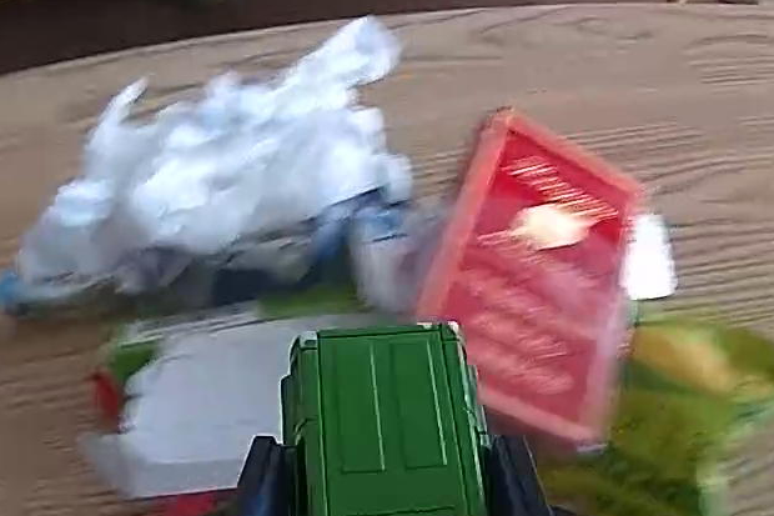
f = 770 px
**Give me the depth of the green snack bag near x=699, y=382. Measure in mm.**
approximately 191 mm

**How wide should I open the fingers to get around the red box near x=533, y=248? Measure in mm.**
approximately 53 mm

